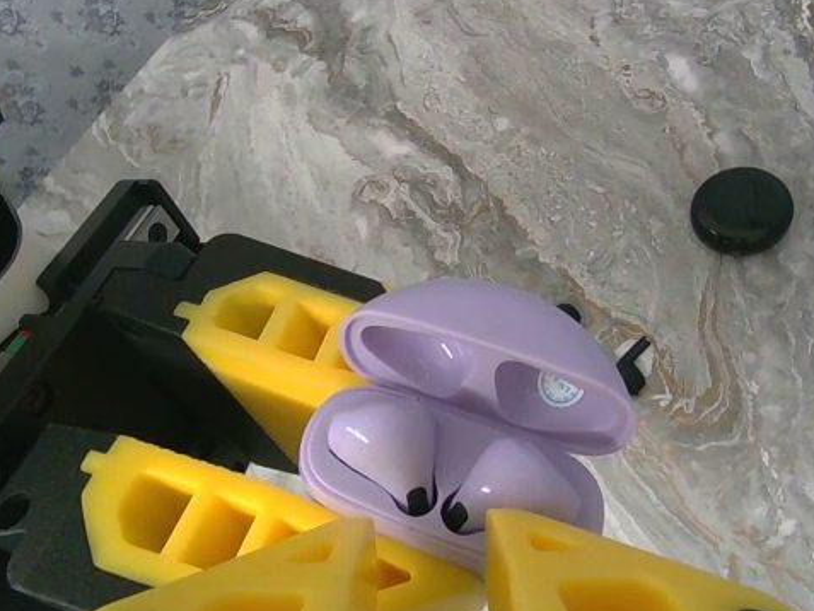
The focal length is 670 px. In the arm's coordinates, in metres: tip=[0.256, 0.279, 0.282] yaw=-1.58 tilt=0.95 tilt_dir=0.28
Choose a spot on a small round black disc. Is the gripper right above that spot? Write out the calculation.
Small round black disc: at (741, 207)
Where the gripper would land: (440, 545)
Error right in the image ≈ 0.082 m
Error up in the image ≈ 0.176 m
Image right, in the arm's axes = (cos(yaw), sin(yaw)) = (cos(-1.58), sin(-1.58)) = (-0.009, -1.000)
Image up, in the arm's axes = (-sin(yaw), cos(yaw)) = (1.000, -0.009)
Move = error right × image right + error up × image up = 0.082 × (-0.009, -1.000) + 0.176 × (1.000, -0.009) = (0.175, -0.084) m
Target = tip + move = (0.256, 0.279) + (0.175, -0.084) = (0.431, 0.195) m
Distance to move = √(0.175² + (-0.084)²) = 0.194 m
Lined up (within 0.02 m)? 0.194 ≥ 0.02, so no
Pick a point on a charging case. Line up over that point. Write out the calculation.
Charging case: at (591, 499)
Where the gripper would land: (440, 545)
Error right in the image ≈ 0.021 m
Error up in the image ≈ 0.006 m
Image right, in the arm's axes = (cos(yaw), sin(yaw)) = (cos(-1.58), sin(-1.58)) = (-0.009, -1.000)
Image up, in the arm's axes = (-sin(yaw), cos(yaw)) = (1.000, -0.009)
Move = error right × image right + error up × image up = 0.021 × (-0.009, -1.000) + 0.006 × (1.000, -0.009) = (0.006, -0.021) m
Target = tip + move = (0.256, 0.279) + (0.006, -0.021) = (0.262, 0.258) m
Distance to move = √(0.006² + (-0.021)²) = 0.022 m
Already lined up (within 0.02 m)? 0.022 ≥ 0.02, so no
